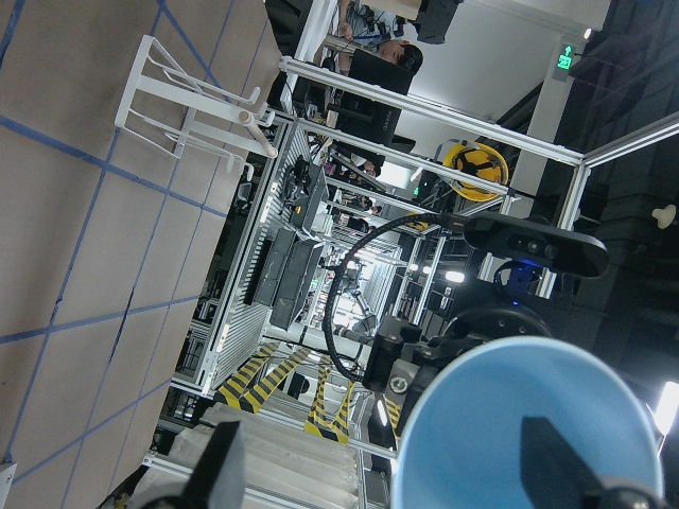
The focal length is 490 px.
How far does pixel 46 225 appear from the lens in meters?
0.593

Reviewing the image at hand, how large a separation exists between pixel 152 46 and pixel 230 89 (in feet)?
1.273

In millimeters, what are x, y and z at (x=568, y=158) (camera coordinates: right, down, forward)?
(599, -260, 1306)

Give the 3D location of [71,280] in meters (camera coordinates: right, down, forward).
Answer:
(-0.381, 0.034, 0.692)

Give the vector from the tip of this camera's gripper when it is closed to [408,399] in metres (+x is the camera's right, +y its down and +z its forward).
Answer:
(0.018, 0.008, 0.064)

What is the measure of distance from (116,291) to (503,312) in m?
0.741

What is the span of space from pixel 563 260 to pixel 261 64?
1101 millimetres

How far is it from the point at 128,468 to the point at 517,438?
132.8cm

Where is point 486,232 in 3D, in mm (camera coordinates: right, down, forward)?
(96, -16, 327)

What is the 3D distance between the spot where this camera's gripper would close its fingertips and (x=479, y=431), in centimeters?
5.2

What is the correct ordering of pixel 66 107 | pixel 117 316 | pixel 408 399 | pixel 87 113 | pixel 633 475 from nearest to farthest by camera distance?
pixel 633 475
pixel 408 399
pixel 66 107
pixel 87 113
pixel 117 316

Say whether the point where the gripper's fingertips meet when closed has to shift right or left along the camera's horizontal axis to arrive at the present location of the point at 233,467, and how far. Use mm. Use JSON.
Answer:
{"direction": "left", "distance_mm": 42}

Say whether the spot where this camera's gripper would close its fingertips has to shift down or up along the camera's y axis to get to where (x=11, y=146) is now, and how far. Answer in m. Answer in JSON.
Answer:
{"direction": "up", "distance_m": 0.168}

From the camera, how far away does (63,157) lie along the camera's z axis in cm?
58.2

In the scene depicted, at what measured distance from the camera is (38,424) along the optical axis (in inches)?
28.94

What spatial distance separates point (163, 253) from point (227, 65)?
0.410 m

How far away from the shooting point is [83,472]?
3.176 feet

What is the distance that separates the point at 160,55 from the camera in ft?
2.382

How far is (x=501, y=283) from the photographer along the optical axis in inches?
13.90

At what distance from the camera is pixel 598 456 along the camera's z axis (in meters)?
0.174

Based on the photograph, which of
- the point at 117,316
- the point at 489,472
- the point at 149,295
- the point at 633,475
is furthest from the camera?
the point at 149,295

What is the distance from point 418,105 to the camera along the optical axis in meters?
1.391

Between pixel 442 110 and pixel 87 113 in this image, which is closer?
pixel 87 113

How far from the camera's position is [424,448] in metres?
0.181

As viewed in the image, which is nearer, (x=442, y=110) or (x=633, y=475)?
(x=633, y=475)

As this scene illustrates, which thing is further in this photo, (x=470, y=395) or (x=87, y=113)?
(x=87, y=113)

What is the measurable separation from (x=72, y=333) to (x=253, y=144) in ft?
1.392
